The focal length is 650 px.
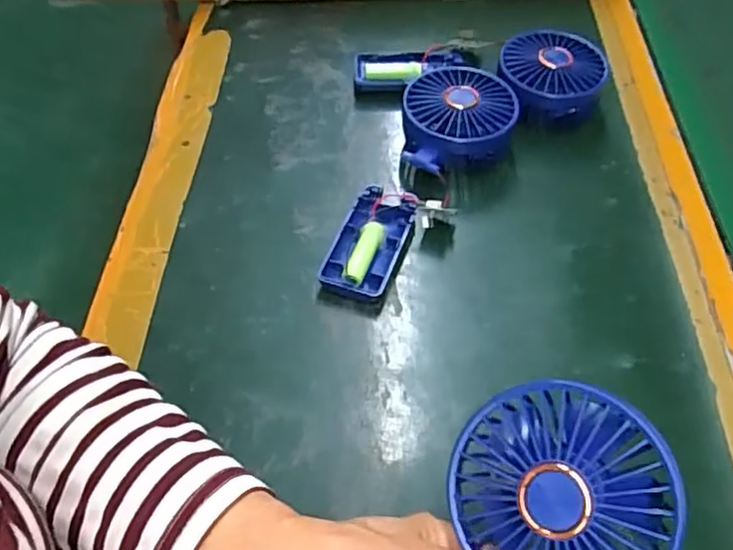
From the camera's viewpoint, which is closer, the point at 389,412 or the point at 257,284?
the point at 389,412

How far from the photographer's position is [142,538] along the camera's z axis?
0.27m

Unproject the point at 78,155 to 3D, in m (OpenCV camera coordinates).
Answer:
(-0.694, -0.287, 1.583)

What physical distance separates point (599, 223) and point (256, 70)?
32.8 cm

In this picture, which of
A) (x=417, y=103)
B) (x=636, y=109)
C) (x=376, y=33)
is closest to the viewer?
(x=417, y=103)

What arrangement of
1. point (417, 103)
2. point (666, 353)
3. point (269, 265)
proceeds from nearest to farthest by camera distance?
point (666, 353), point (269, 265), point (417, 103)

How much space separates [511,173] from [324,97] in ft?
0.57

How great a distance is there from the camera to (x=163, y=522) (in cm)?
26.8

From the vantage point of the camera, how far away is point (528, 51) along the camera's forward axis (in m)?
0.53

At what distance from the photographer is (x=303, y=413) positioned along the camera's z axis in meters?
0.38

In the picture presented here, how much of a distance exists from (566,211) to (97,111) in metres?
1.82

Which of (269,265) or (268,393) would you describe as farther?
(269,265)

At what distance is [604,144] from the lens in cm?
51.8

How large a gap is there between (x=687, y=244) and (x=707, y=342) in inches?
3.27

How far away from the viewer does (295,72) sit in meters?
0.58

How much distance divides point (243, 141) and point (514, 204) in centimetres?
22.2

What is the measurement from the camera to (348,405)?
38.2cm

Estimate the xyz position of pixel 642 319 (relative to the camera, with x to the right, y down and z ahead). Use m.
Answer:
(0.180, 0.029, 0.415)

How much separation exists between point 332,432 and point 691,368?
225 millimetres

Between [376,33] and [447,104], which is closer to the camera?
[447,104]

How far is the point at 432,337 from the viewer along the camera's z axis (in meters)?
0.41

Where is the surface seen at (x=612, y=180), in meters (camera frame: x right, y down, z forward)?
(0.193, -0.074, 0.499)

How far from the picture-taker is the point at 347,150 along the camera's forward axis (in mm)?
520
